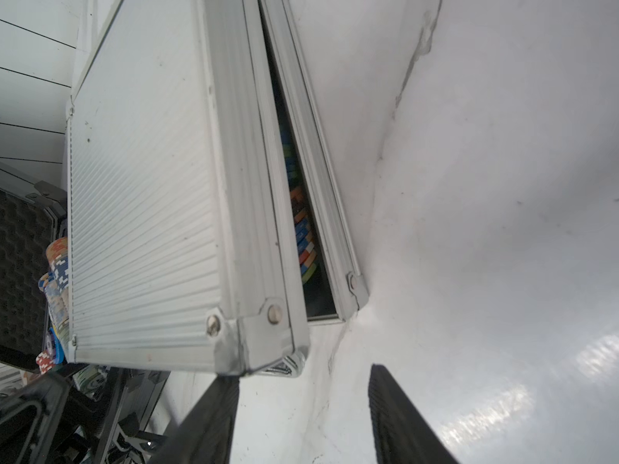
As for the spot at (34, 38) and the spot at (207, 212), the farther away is the spot at (34, 38).
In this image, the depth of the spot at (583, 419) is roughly 10 centimetres.
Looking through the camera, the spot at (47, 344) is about 39 centimetres away.
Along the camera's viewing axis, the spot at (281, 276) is 10 centimetres out.
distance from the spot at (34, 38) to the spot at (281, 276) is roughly 50 centimetres
